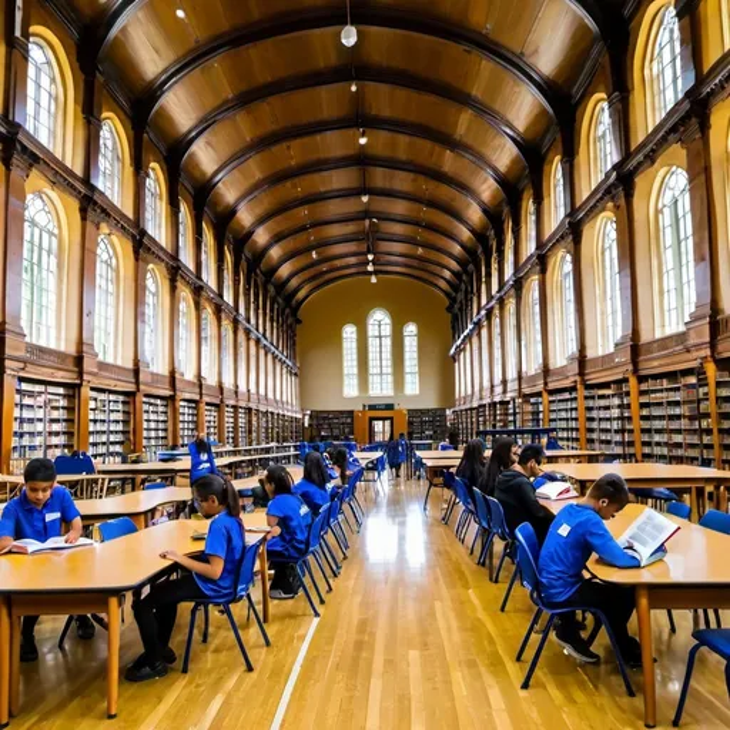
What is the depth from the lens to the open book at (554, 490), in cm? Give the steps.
Opposite edges: (535, 493), (575, 490)
True size parallel to the image plane ≈ 30.3 cm
Size in pixels = √((575 − 535)² + (493 − 490)²) = 40 px
Focal length ≈ 600 px
Distance from the camera = focal length × true size / size in pixels = 600 × 30.3 / 40 = 454.5 cm
